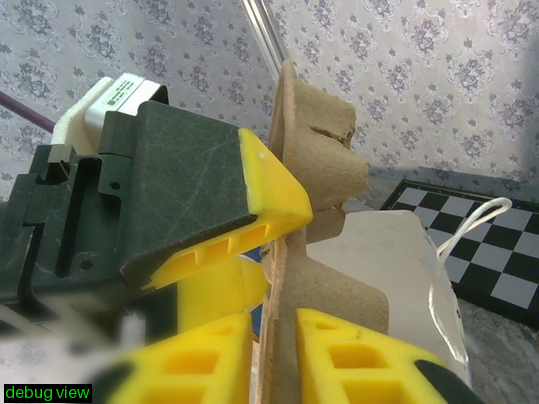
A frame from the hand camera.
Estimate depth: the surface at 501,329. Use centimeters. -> 43.1 cm
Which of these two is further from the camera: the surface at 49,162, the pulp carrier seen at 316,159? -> the pulp carrier seen at 316,159
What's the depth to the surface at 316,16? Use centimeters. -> 59.5 cm
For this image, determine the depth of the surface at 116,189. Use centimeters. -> 9.7 cm
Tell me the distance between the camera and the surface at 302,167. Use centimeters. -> 14.3 cm
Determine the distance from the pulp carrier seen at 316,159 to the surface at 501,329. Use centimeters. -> 44.3 cm
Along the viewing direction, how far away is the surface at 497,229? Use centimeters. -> 49.1 cm
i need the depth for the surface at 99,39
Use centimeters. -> 50.6 cm
